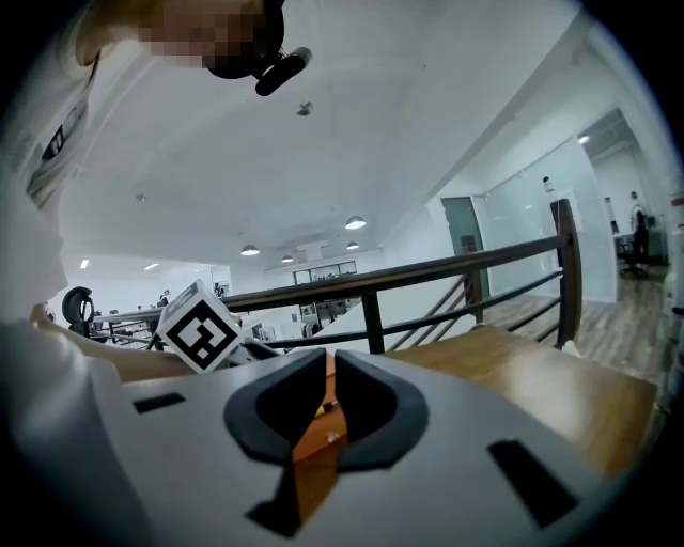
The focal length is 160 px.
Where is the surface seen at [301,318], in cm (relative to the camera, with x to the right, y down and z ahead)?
(-168.1, 218.0, 744.8)

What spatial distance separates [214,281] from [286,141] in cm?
556.8

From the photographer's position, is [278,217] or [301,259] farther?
[301,259]

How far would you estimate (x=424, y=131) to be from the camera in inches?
64.59

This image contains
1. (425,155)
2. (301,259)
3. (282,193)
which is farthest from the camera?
(301,259)

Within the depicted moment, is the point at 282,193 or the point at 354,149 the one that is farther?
the point at 282,193

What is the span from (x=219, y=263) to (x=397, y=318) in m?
5.627

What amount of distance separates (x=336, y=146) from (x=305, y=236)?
12.554ft

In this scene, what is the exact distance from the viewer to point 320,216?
4.893m

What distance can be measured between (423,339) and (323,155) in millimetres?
3438

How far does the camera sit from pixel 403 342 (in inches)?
74.25

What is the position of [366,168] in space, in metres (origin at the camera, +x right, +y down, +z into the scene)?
(0.624, -2.279, 3.124)

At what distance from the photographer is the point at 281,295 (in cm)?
56.7

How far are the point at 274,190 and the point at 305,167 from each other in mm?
944

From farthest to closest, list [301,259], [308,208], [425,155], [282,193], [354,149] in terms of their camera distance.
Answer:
1. [301,259]
2. [308,208]
3. [282,193]
4. [354,149]
5. [425,155]

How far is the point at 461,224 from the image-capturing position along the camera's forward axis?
2.926m

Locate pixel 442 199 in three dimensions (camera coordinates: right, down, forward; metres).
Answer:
(2.282, -1.599, 2.953)

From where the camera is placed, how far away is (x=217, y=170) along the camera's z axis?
2239 mm

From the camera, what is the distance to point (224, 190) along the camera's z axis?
9.172 feet

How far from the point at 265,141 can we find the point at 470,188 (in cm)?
427.8

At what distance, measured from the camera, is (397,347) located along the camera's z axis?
1.883 meters

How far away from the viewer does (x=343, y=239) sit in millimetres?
6493

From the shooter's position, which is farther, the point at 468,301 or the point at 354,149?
the point at 354,149
